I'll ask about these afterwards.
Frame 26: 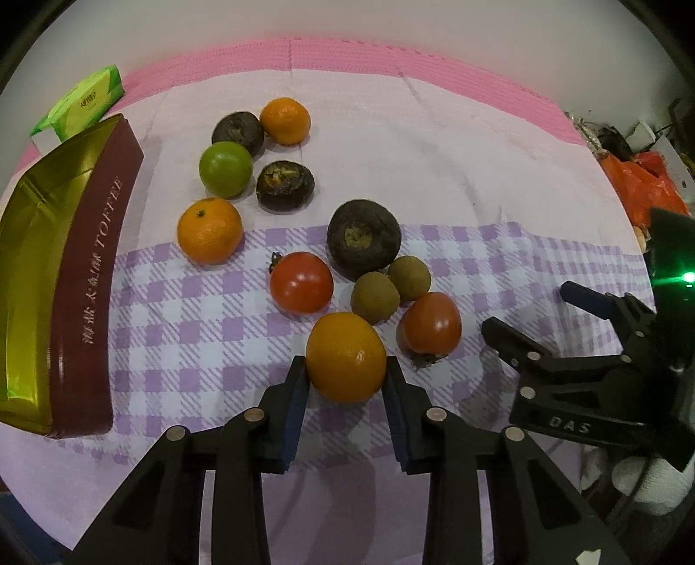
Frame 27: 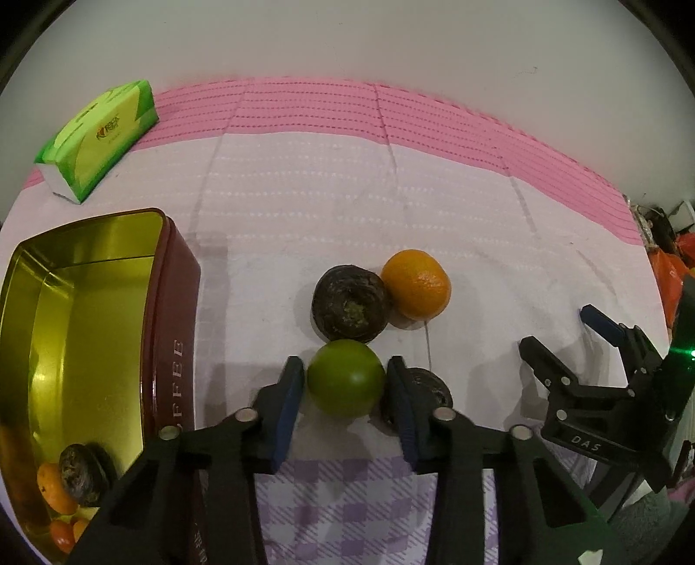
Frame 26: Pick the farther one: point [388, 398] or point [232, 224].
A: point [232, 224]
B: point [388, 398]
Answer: A
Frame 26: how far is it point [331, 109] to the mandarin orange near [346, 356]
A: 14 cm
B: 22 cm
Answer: B
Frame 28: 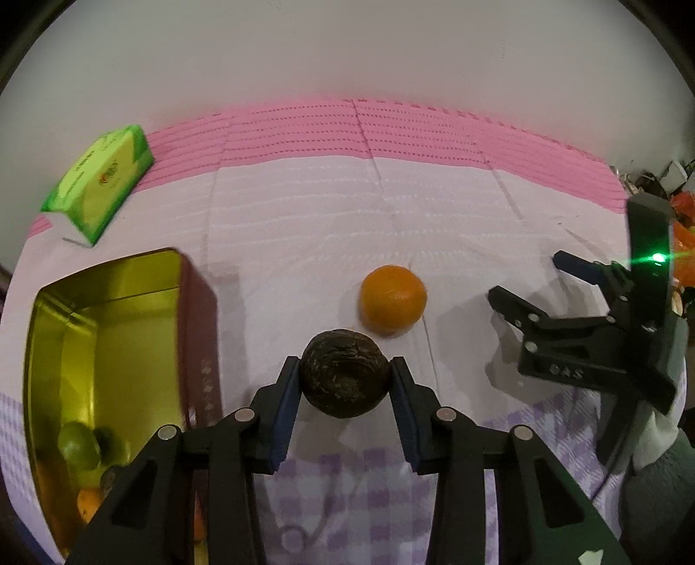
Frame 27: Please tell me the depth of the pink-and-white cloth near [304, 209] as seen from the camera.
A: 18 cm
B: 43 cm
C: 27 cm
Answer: A
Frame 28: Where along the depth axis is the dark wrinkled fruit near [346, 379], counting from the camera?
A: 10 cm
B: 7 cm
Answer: A
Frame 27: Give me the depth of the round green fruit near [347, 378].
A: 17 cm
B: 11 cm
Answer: B
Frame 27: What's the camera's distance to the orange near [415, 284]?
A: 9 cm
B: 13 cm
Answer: B
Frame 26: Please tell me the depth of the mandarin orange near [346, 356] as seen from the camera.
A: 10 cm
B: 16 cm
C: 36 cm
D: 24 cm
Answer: A
